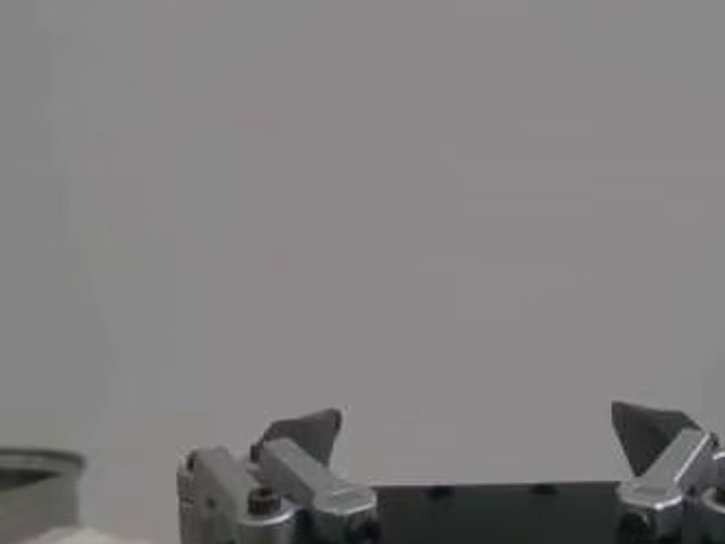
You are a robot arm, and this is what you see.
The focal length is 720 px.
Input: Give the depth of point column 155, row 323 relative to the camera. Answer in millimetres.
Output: 662
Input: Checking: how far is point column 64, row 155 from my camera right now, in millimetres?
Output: 694
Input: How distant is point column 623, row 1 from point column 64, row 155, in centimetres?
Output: 52.6
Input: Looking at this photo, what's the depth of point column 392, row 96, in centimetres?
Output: 63.9
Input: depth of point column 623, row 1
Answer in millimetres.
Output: 612
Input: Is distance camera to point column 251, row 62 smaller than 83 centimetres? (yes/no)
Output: Yes.
